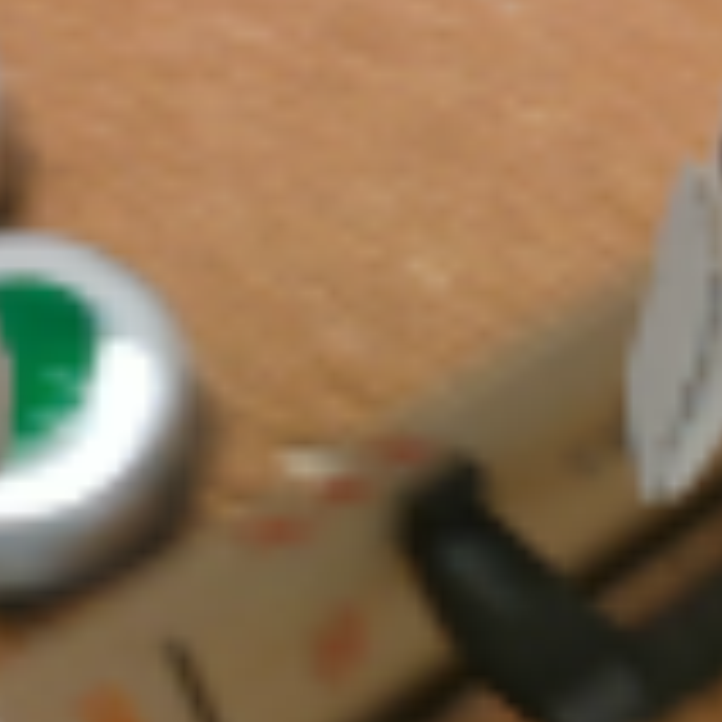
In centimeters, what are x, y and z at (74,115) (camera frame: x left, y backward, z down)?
(6.5, -33.1, -5.6)

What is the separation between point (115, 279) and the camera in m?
0.27

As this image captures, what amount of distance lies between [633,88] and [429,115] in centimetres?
4.7

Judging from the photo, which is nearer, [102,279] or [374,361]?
[102,279]

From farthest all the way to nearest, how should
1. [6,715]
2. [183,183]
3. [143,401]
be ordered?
[183,183] → [6,715] → [143,401]

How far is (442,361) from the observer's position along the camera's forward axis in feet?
0.97

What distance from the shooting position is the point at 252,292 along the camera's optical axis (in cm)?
30.6

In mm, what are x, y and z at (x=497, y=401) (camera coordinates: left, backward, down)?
(-31, -321, 9)

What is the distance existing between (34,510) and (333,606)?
0.14m

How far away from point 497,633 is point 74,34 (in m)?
0.17

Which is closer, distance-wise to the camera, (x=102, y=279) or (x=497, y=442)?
(x=102, y=279)

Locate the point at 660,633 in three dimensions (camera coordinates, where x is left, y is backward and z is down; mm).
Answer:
(-70, -335, 64)

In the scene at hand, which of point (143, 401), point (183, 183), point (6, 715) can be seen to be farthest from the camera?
point (183, 183)

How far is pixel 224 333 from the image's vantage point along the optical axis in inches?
11.84

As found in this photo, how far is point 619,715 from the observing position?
32.9 cm

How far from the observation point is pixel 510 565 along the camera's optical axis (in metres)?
0.34

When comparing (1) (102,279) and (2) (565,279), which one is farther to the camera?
(2) (565,279)

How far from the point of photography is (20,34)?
0.34 metres

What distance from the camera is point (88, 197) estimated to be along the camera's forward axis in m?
0.32

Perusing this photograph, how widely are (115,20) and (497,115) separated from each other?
0.309 ft

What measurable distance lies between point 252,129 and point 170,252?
3.7 centimetres

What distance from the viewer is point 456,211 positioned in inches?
12.39

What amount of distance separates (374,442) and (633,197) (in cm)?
8.0
